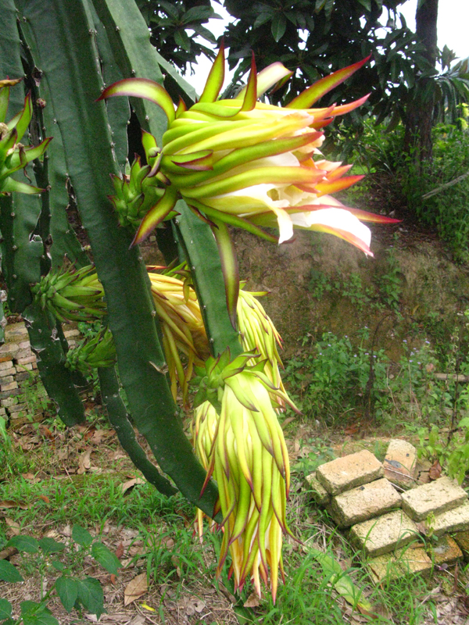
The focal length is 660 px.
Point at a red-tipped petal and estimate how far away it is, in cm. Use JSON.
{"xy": [324, 86], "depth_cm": 54.1}
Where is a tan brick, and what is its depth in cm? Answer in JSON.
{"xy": [349, 472], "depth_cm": 186.7}
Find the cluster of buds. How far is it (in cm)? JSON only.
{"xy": [250, 161], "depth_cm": 51.9}
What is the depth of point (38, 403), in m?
2.43
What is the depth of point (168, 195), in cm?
56.1
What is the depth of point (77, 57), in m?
0.69
